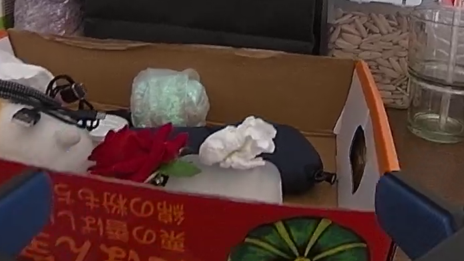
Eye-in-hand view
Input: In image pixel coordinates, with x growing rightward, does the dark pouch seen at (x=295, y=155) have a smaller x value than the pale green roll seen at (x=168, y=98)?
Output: no
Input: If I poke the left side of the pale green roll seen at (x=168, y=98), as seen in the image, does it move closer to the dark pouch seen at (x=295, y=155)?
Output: yes
